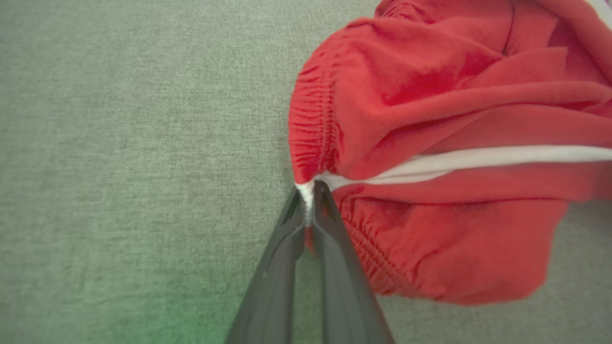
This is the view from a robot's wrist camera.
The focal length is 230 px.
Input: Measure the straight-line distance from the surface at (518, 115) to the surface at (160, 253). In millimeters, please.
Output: My estimate is 146 mm.
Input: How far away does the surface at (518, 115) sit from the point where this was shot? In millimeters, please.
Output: It's roughly 85 mm from the lens.
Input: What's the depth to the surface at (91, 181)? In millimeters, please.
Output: 91 mm or so.
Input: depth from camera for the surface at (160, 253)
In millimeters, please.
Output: The camera is 86 mm from the surface at (160, 253).
